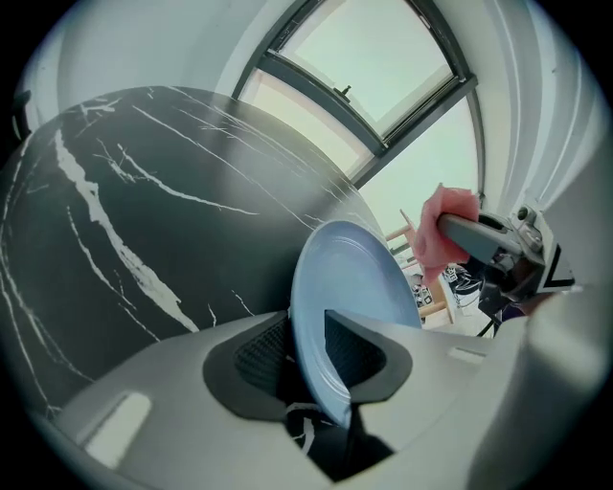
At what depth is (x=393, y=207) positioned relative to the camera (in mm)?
1268

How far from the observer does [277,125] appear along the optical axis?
36.6cm

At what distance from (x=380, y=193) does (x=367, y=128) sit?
573 millimetres

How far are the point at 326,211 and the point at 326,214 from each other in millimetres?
11

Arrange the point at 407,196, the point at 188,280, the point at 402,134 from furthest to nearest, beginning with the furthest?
the point at 407,196, the point at 402,134, the point at 188,280

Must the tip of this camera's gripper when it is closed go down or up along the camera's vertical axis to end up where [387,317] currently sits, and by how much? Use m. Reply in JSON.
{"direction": "down", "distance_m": 0.060}

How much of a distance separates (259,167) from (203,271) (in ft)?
0.569

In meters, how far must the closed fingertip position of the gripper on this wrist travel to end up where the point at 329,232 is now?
0.091

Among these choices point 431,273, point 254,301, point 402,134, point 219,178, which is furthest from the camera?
point 402,134

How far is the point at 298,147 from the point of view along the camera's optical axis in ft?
1.152

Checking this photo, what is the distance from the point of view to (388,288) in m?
0.210

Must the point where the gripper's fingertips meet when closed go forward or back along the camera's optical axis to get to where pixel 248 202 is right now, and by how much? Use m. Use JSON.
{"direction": "forward", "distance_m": 0.046}

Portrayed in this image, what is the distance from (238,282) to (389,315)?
8.46 inches

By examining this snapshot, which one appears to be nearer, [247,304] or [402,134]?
[247,304]

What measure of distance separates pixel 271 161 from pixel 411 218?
1780mm

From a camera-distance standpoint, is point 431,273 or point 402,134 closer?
point 431,273

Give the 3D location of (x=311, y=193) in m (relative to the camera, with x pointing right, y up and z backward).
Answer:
(0.011, 0.087, -0.253)

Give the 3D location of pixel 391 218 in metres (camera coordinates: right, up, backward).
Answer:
(0.918, 0.249, -1.409)

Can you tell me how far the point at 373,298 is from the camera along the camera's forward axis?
0.611ft

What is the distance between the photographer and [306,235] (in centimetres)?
18.7

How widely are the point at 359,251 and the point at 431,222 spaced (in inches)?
4.17

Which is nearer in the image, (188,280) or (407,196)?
(188,280)

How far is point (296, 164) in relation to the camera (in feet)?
0.933

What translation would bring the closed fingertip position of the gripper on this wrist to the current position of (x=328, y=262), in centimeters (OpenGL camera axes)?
(1.8, 2.9, -5.4)

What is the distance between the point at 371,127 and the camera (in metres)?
0.676

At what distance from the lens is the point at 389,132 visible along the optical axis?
0.718 m

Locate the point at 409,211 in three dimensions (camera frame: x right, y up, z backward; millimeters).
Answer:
(1120, 323, -1349)
